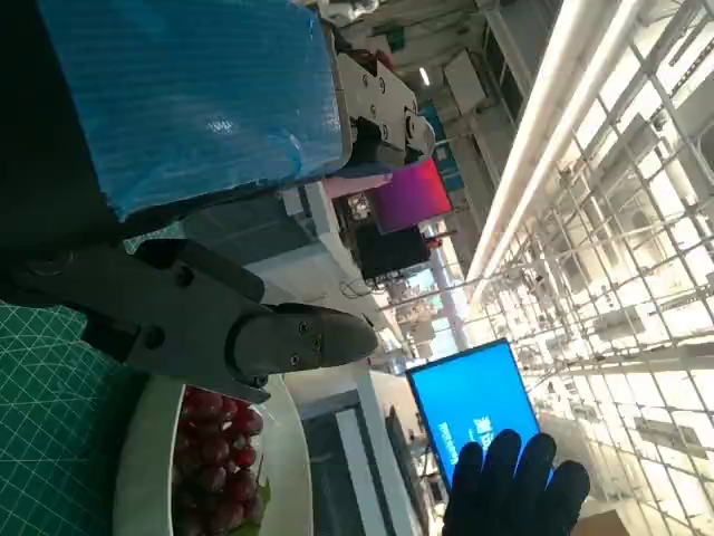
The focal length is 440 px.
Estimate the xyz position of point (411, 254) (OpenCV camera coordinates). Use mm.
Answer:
(282, -85, 2231)

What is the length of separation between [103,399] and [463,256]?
5.39 m

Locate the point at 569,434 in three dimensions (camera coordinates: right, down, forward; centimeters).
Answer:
(264.4, 202.8, 536.5)

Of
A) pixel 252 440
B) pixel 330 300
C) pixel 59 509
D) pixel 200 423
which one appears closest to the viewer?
pixel 59 509

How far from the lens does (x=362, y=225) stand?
2.28 m

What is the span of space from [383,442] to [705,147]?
2.97 m

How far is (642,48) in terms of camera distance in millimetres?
3001

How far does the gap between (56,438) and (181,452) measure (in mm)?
88

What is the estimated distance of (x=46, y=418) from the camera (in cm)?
22.6

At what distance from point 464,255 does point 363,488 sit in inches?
176.67

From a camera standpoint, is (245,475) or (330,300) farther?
(330,300)

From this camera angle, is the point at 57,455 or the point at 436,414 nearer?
the point at 57,455

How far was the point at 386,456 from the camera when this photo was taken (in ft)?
4.05

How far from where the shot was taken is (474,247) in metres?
5.43

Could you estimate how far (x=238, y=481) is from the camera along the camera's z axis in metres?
0.30

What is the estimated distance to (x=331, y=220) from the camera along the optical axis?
5.427 feet

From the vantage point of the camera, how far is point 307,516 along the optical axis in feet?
1.35
